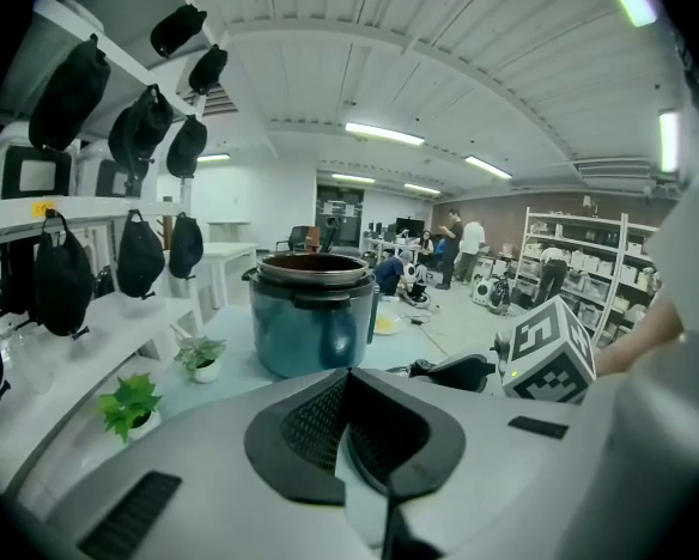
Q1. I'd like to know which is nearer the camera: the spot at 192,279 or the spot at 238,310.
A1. Closer: the spot at 238,310

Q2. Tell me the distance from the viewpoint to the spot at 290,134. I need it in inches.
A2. That's 114.2 inches.

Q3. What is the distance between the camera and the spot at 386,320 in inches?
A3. That's 23.4 inches.

